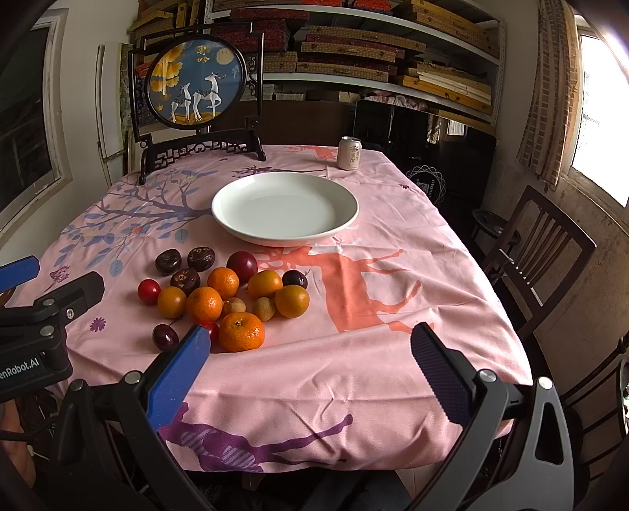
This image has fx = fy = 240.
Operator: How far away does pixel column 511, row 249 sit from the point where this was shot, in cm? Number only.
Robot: 104.5
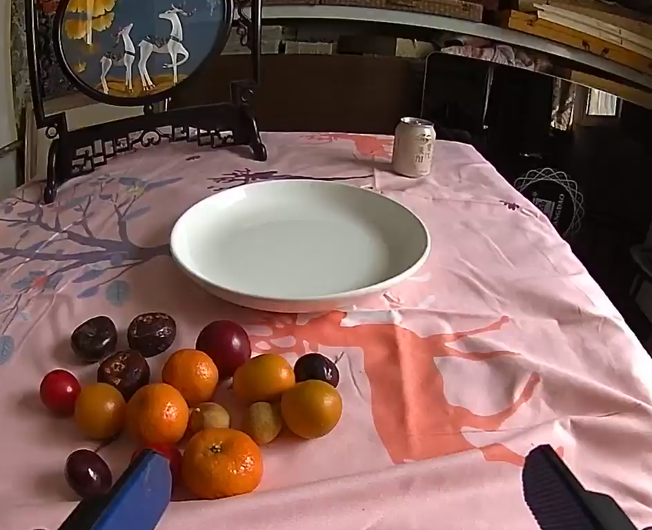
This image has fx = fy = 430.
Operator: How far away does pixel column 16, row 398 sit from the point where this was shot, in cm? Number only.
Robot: 25.4
